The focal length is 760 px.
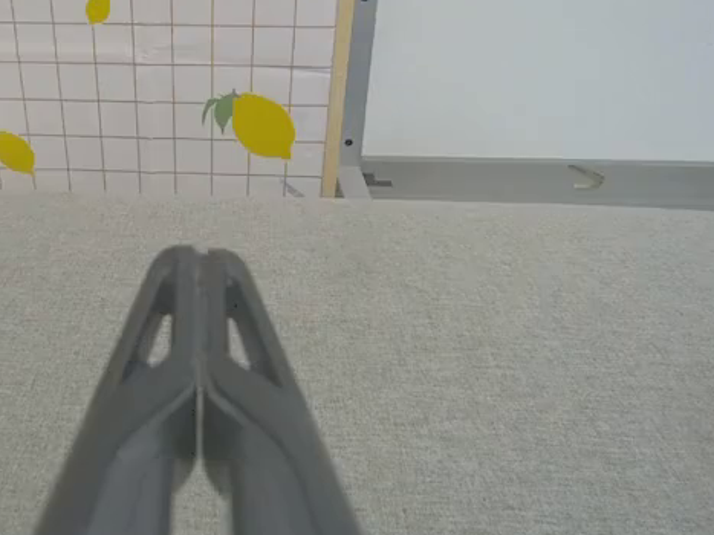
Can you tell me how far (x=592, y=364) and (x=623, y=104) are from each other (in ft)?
3.025

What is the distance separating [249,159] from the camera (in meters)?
0.984

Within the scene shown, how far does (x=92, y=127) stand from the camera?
934 millimetres

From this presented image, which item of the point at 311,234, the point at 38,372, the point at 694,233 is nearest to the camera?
the point at 38,372

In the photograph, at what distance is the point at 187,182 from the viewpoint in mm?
975

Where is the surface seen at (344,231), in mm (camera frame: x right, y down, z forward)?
(-7, -21, 450)

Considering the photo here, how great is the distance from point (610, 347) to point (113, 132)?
73.7cm

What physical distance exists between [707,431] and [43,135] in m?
0.836

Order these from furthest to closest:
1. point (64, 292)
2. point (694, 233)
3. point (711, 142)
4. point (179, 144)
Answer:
point (711, 142) > point (179, 144) > point (694, 233) > point (64, 292)

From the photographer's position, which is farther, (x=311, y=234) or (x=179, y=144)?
(x=179, y=144)

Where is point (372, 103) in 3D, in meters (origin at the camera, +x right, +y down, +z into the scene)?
(0.023, -0.244, 1.144)

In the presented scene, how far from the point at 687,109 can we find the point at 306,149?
1.907ft

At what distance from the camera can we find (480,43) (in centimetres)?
111.6

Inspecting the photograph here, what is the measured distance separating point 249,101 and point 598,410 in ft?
2.283

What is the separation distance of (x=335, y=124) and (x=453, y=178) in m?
0.333

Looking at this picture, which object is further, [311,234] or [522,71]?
[522,71]

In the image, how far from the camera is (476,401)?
330 mm

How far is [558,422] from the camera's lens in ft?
1.074

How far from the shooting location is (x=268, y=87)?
93.3 centimetres

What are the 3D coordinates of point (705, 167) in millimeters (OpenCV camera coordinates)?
(519, -157, 1292)

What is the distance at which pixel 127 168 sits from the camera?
0.973 m

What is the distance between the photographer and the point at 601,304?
16.02 inches
